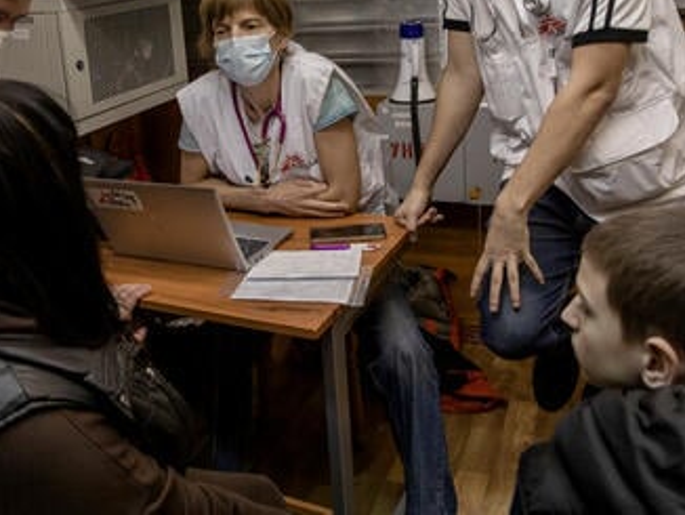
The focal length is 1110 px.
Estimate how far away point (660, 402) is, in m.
1.212
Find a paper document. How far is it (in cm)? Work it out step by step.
Position in the image: (307, 278)
Edges: (236, 286), (368, 274)
Span in the image = sqrt((368 - 236)**2 + (286 - 274)**2) = 133 px
Physical span ~ 21.4 cm
Distance = focal length * physical span / span in the image = 1110 * 21.4 / 133 = 178.6 cm
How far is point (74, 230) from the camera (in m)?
1.283
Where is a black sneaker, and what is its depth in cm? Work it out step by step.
Position in the image: (555, 377)
Edges: (547, 408), (566, 339)
Span in the image = sqrt((566 - 547)**2 + (408 - 339)**2) = 72 px
Physical span ~ 13.1 cm
Distance = focal length * physical span / span in the image = 1110 * 13.1 / 72 = 202.0 cm
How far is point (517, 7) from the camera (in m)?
1.917
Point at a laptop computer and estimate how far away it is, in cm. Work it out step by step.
Position in the image: (177, 223)
Edges: (87, 198), (272, 249)
Span in the image = sqrt((272 - 87)**2 + (249 - 198)**2) = 192 px
Physical span ~ 32.4 cm
Distance = focal length * physical span / span in the image = 1110 * 32.4 / 192 = 187.3 cm
